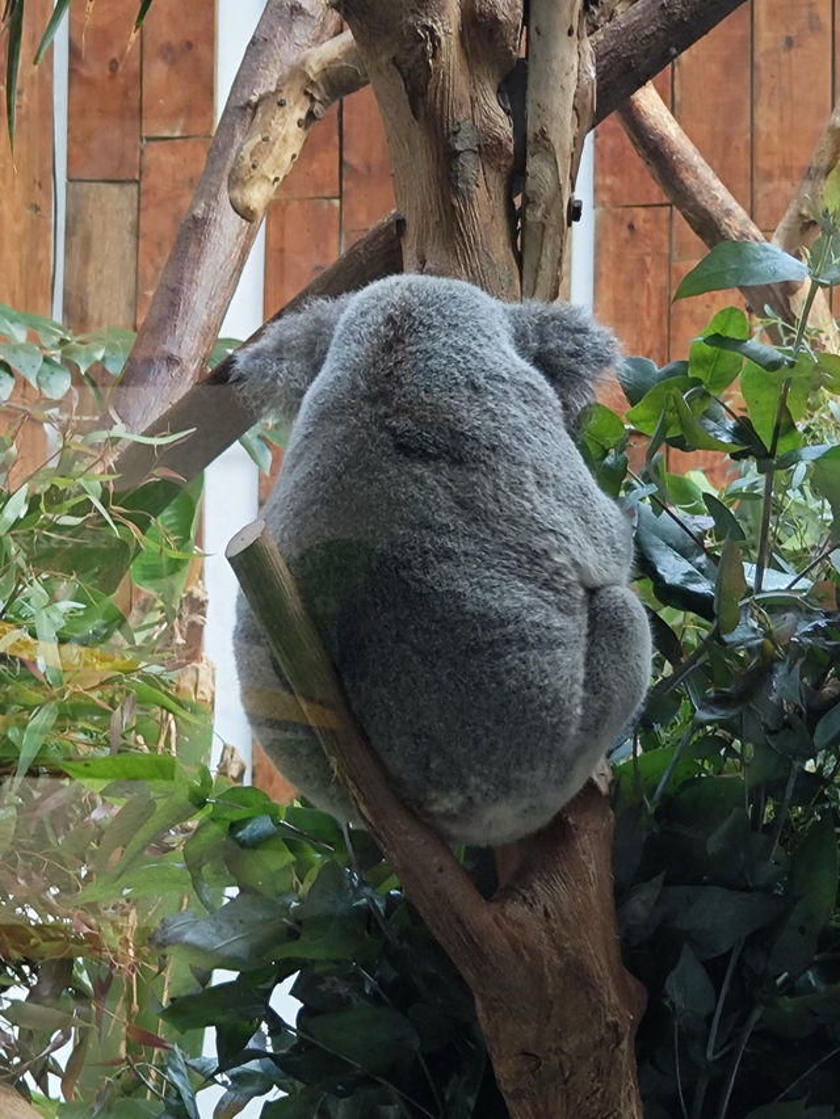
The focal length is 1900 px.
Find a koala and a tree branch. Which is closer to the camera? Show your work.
Koala: pixel (446, 551), depth ≈ 167.4 cm
Tree branch: pixel (217, 392), depth ≈ 229.2 cm
Comparison: 167.4 < 229.2
Answer: koala
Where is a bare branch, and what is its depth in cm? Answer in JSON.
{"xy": [495, 932], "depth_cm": 171.0}
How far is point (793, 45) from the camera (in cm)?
254.9
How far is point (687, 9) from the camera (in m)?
2.20
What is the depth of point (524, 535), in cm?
168.4
